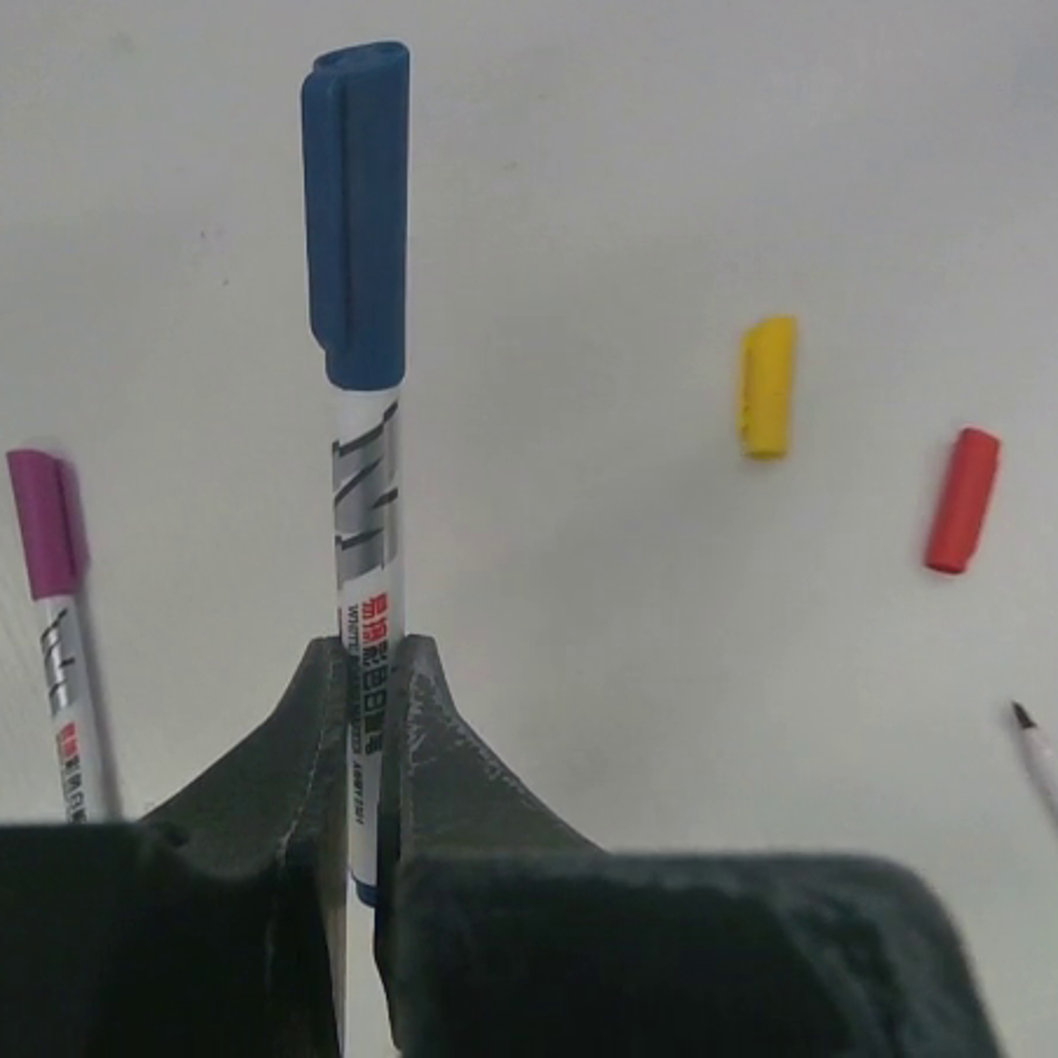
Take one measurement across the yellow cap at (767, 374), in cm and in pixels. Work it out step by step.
Actual size ≈ 4.1 cm
Endpoints: (763, 458), (770, 320)
Size in pixels = √((770 − 763)² + (458 − 320)²) = 138 px
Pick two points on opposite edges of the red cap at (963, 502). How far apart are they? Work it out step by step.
Actual size ≈ 4.3 cm
Endpoints: (945, 571), (982, 431)
Size in pixels = √((982 − 945)² + (571 − 431)²) = 145 px
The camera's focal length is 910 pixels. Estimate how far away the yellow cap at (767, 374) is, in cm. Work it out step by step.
Depth = focal length × actual size ÷ size in pixels = 910 × 4.1 ÷ 138 = 27.0 cm
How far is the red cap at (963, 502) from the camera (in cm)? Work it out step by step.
Depth = focal length × actual size ÷ size in pixels = 910 × 4.3 ÷ 145 = 27.0 cm
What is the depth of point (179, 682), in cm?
24.5
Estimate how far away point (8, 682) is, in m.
0.242
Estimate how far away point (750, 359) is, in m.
0.266
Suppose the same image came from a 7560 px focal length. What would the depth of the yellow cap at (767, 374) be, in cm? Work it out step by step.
Depth = focal length × actual size ÷ size in pixels = 7560 × 4.1 ÷ 138 = 224.6 cm
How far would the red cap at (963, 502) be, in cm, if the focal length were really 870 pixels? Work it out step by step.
Depth = focal length × actual size ÷ size in pixels = 870 × 4.3 ÷ 145 = 25.8 cm
